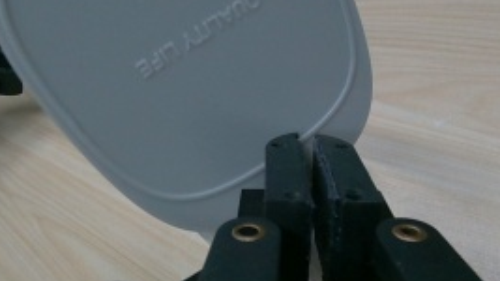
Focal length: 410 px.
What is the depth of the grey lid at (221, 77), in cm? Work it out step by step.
Real size ≈ 8.4 cm
Edges: (21, 77), (369, 77)
Size in the image = 369 - 21 = 348 px
Distance from the camera = focal length * real size / size in the image = 410 * 8.4 / 348 = 9.9 cm
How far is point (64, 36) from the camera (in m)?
0.09
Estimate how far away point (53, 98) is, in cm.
8.8
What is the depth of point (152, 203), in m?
0.11
